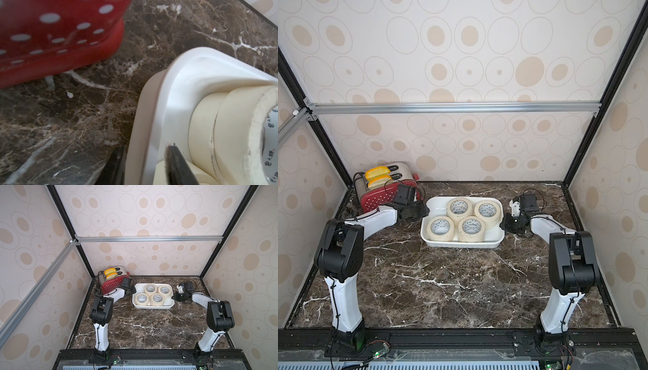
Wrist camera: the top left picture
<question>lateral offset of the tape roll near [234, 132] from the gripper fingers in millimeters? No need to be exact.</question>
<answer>86 mm right to line up with the tape roll near [234, 132].</answer>
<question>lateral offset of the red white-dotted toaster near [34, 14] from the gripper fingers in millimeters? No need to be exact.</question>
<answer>36 mm left to line up with the red white-dotted toaster near [34, 14].</answer>
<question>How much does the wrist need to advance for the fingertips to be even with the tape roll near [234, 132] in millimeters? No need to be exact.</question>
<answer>Roughly 35 mm.</answer>
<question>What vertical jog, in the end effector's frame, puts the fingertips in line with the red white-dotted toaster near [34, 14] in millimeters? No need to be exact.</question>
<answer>I'd say 84 mm up.</answer>
